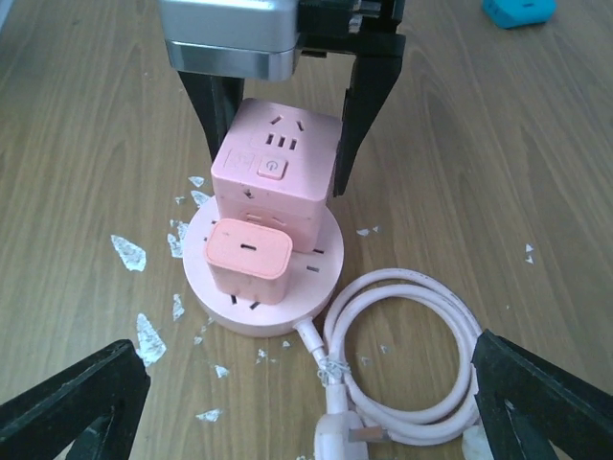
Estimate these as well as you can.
Q1. For moving the pink charger plug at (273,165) to the pink block at (247,254), state the direction in the image: up or down.
A1. Down.

Q2. Do the jaws appear to the left of the pink block at (247,254)?
A2. No.

Q3. If the gripper moves 20 cm straight forward, do its fingertips overshoot the position level with the pink block at (247,254)?
A3. Yes.

Q4. If the camera-carrying gripper advances 7 cm, do the fingertips travel past the point even with the pink charger plug?
A4. No.

Q5. How should the gripper move sideways to get away from the pink charger plug: to the left or to the right?
A5. Right.

